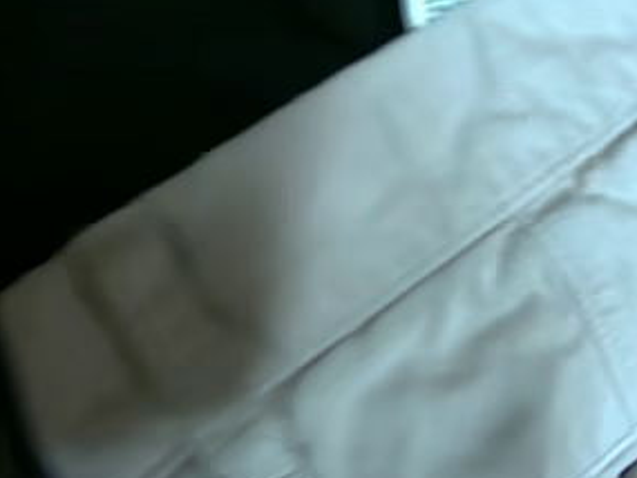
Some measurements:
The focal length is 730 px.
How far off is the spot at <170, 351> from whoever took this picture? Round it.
12cm.
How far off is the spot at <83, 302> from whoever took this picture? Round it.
11cm.
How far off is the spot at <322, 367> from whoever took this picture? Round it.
12cm.
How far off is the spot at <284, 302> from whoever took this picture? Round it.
12cm.
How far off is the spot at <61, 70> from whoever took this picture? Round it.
12cm.
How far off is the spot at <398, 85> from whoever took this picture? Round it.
13cm.
